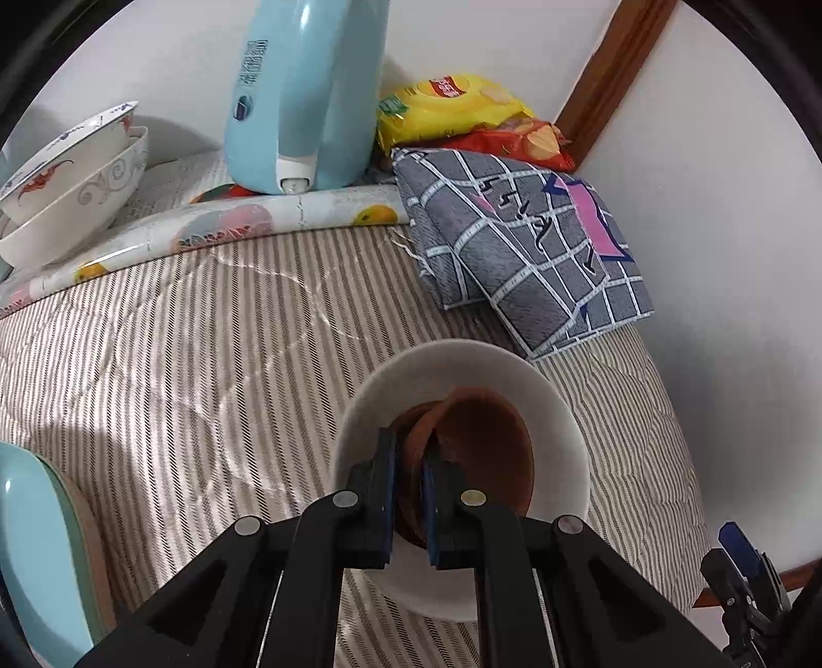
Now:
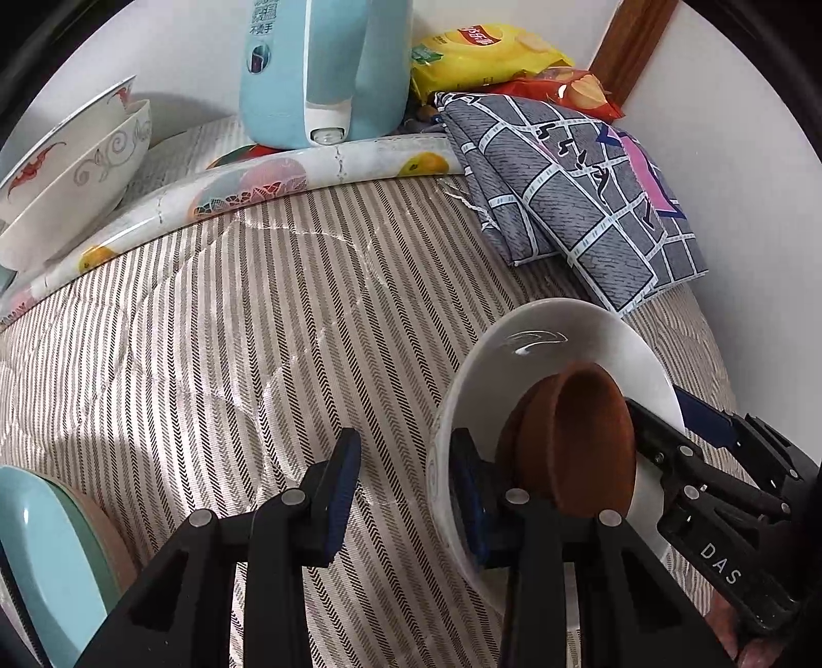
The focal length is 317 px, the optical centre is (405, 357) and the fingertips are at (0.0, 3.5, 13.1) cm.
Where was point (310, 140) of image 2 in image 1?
[280, 187]
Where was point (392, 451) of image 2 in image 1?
[318, 461]
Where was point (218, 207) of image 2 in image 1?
[197, 242]
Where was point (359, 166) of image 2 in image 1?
[317, 216]
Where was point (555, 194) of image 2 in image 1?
[481, 246]
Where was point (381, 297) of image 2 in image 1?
[323, 333]
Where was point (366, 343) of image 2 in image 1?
[306, 370]
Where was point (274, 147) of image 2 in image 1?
[250, 189]
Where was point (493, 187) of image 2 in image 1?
[431, 239]
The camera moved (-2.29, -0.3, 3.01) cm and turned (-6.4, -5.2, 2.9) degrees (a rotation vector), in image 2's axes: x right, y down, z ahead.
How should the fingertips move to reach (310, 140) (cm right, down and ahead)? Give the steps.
Same point in image 1: (280, 187)
Lens distortion: too large to triangulate
Estimated depth: about 17.8 cm
Right of the camera: about -6.7 cm
Down from the camera: about -15.3 cm
Offset = (right, down, depth) - fingertips = (-6.7, -15.3, 17.8) - (0.0, 3.5, 13.1) = (-6.7, -18.8, 4.7) cm
Between the fingers? no
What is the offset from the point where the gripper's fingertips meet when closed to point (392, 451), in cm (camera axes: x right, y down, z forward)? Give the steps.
Same point in image 1: (318, 461)
Lens distortion: too large to triangulate
Estimated depth: about 13.5 cm
Right of the camera: about -0.6 cm
Down from the camera: about 4.2 cm
Offset = (right, down, depth) - fingertips = (-0.6, 4.2, 13.5) - (0.0, 3.5, 13.1) = (-0.6, 0.7, 0.4) cm
Between the fingers? yes
